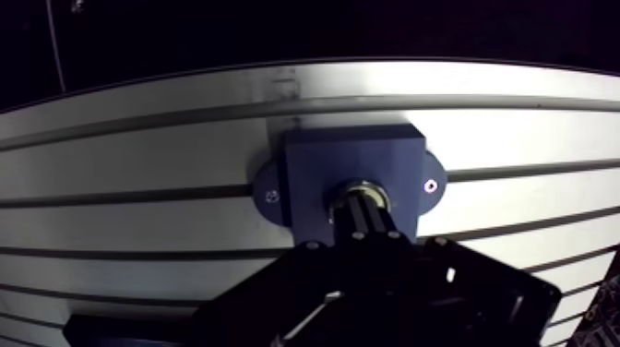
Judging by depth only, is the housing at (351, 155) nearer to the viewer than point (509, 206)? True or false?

true

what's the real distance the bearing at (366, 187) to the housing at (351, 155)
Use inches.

0.7 in

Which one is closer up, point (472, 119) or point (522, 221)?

point (472, 119)

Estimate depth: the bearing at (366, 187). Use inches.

7.2 in

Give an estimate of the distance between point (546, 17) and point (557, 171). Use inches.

4.5 in

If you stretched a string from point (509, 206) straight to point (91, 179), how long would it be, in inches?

11.7 in

